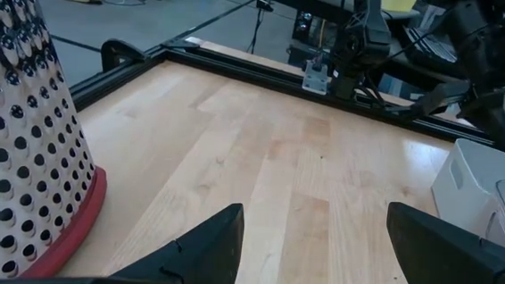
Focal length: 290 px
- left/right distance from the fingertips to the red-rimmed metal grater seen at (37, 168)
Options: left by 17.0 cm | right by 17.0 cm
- left by 17.0 cm
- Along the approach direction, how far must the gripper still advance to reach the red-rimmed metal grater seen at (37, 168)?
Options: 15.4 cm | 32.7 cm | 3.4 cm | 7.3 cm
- 7.3 cm
